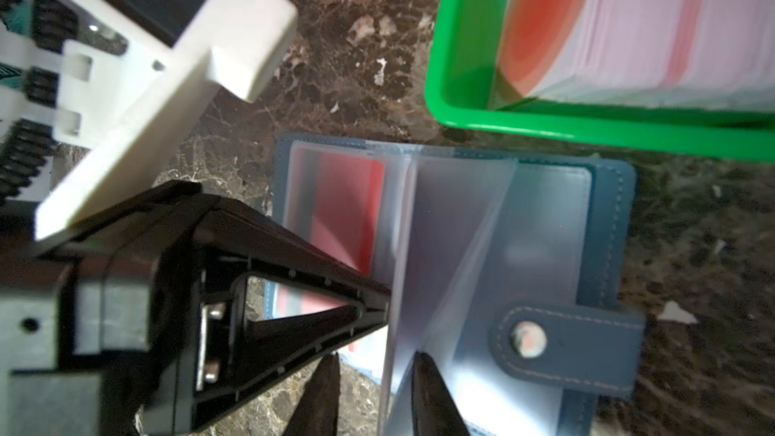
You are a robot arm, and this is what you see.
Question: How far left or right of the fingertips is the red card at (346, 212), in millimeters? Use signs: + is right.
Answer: -14

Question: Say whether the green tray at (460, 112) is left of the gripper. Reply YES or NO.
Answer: NO

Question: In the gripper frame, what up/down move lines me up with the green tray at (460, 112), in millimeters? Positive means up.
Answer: 66

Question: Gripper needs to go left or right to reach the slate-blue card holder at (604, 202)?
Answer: right

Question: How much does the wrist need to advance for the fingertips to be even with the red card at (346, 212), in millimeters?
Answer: 72

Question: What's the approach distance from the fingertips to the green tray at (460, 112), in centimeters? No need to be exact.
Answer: 3

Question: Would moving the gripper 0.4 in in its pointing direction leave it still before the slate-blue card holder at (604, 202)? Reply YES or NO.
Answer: YES

